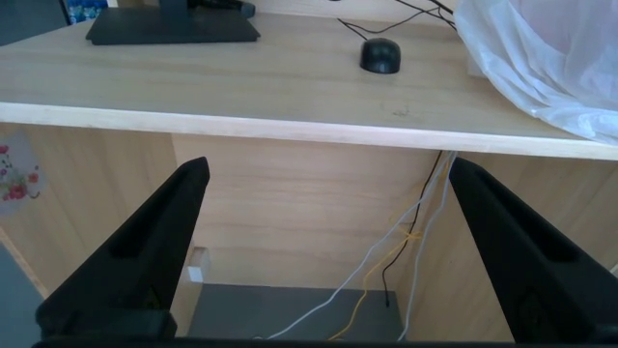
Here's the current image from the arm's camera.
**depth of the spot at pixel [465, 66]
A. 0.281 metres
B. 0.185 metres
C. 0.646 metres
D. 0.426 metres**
D

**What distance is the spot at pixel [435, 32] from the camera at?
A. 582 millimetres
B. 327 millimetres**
A

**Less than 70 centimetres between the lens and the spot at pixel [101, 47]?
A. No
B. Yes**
B

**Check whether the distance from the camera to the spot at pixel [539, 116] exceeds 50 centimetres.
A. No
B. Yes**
A

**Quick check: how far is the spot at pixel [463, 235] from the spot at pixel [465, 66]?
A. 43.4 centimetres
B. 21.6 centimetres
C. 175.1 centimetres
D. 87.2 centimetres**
A

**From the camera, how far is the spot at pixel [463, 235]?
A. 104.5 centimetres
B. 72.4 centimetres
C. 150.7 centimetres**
B

